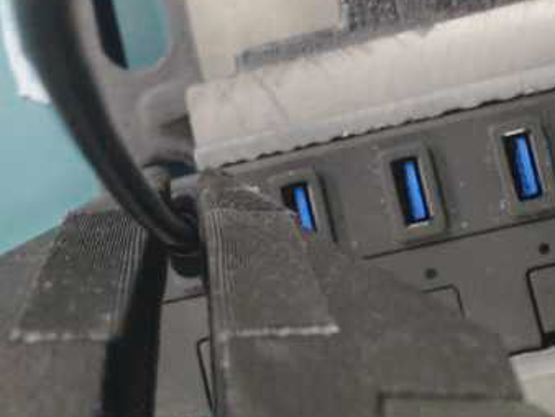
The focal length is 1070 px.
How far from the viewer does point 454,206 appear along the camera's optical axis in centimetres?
20.0

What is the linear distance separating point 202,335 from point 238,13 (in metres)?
0.072

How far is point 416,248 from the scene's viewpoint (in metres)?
0.201

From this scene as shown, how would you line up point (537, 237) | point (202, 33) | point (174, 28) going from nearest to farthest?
1. point (537, 237)
2. point (202, 33)
3. point (174, 28)

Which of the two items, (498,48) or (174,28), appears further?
(174,28)

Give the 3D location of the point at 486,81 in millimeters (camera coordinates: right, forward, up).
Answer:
(39, 202, 24)

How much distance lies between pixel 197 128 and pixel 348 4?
38mm

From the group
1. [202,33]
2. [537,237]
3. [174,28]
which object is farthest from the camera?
[174,28]

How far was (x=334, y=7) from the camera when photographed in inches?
9.01

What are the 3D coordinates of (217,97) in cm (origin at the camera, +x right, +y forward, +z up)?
(-1.1, 20.6, 2.1)

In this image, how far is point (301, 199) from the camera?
20.3 centimetres

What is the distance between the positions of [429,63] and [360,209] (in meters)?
0.030

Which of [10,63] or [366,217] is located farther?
[10,63]

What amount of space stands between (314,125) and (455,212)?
0.031 m

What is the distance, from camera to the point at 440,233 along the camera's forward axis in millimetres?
200

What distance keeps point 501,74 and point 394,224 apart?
0.112 feet

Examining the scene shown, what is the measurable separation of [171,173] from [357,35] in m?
0.064

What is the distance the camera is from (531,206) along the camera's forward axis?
0.198 meters

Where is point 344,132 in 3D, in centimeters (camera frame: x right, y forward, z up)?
(1.3, 20.4, 1.4)

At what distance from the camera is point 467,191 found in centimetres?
20.0

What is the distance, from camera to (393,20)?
20.8 cm

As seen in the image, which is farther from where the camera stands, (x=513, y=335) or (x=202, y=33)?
(x=202, y=33)

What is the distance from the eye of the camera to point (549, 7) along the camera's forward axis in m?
0.201
